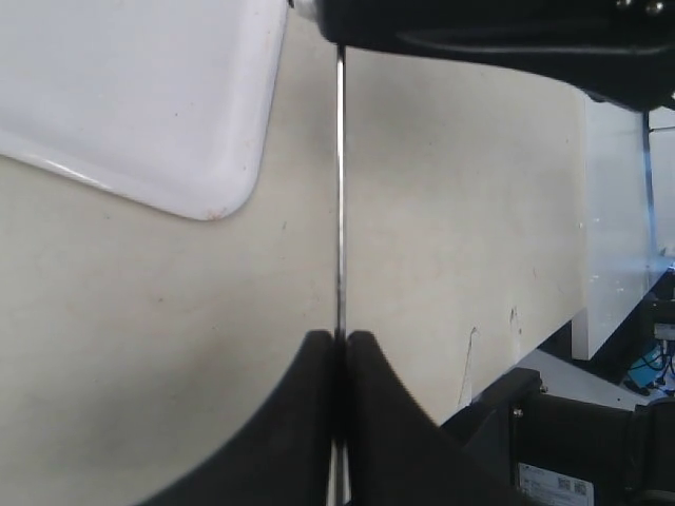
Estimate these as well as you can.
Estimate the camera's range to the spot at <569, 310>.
approximately 72.9 cm

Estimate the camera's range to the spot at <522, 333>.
approximately 56.8 cm

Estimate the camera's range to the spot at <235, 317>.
approximately 23.8 cm

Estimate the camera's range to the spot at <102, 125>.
approximately 19.0 cm

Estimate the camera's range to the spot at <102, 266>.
approximately 18.8 cm

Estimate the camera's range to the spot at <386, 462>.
approximately 6.8 cm

